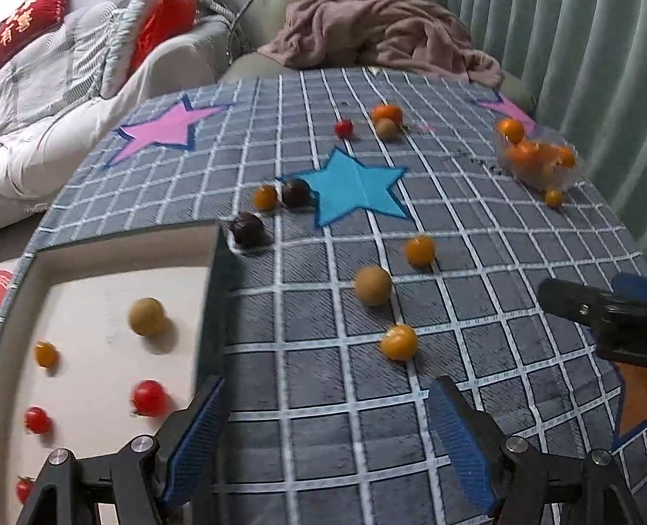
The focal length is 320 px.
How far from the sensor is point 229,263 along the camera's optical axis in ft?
0.757

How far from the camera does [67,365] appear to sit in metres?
0.174

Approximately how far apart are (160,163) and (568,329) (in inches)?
17.98

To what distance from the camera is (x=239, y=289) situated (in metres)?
0.219

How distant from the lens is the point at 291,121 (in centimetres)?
39.3

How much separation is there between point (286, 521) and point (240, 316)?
0.131 meters

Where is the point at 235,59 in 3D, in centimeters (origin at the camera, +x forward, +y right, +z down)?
(107.0, -35.6, -83.6)

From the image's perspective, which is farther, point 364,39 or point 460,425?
point 364,39

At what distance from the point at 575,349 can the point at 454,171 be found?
21.7cm

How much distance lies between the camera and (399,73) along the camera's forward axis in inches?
20.59

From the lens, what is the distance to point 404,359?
0.579 feet

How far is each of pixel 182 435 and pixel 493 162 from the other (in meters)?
0.402

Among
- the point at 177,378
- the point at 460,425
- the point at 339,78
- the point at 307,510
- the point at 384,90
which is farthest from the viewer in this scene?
the point at 339,78

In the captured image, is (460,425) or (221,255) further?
(221,255)

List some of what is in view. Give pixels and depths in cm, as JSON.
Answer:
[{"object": "yellow-orange tomato", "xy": [397, 340], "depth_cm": 17.4}]

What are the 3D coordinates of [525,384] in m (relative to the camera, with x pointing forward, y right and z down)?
(0.167, 0.133, 0.077)

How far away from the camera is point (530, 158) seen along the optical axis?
0.284 metres

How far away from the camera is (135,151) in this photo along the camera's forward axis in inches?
14.88
